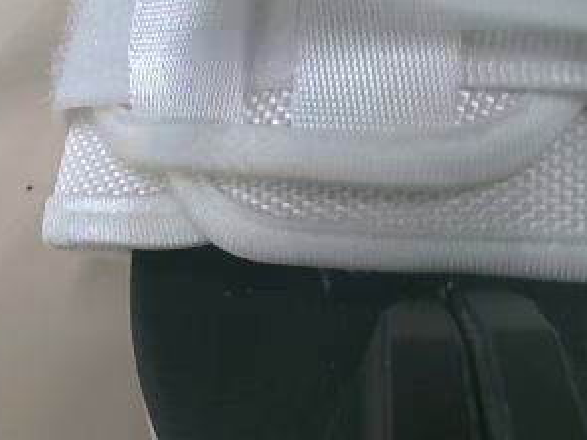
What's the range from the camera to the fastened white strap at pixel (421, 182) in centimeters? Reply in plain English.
Looks like 9.5 cm.
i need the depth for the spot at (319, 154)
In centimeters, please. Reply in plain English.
I'd estimate 9.9 cm.
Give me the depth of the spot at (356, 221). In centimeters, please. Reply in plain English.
About 9.9 cm from the camera.
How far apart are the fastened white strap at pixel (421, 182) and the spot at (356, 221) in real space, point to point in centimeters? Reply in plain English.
Estimated: 1.0 cm.
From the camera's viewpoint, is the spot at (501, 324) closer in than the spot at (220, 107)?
yes
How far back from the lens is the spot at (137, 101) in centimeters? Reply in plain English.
Close to 11.2 cm.
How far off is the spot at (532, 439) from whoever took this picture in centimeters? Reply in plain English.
Depth: 5.8 cm.
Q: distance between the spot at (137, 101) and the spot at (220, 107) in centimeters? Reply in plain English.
The distance is about 1.3 cm.
